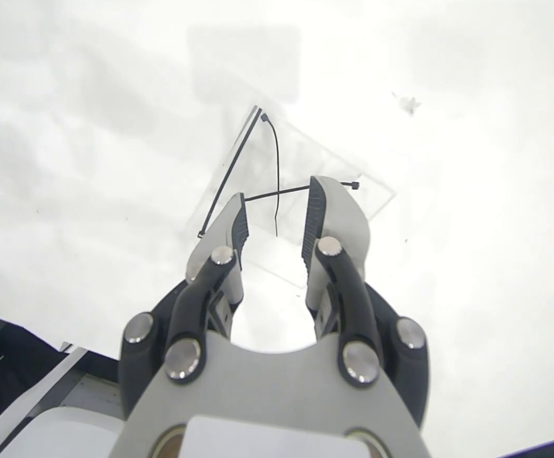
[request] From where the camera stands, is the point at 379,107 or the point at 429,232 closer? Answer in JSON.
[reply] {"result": "point at 379,107"}
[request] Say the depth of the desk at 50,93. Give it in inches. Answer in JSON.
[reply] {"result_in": 5.5}
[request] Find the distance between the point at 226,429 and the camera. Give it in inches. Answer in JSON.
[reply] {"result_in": 2.2}
